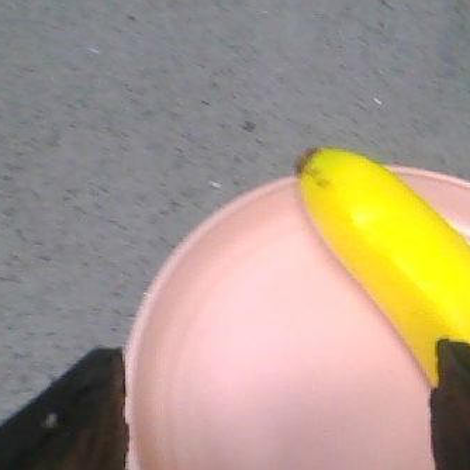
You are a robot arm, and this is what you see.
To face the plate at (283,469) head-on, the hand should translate 0.3 cm right and 9.7 cm down.
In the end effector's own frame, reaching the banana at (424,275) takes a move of 5.3 cm right, 2.9 cm down and 12.5 cm forward.
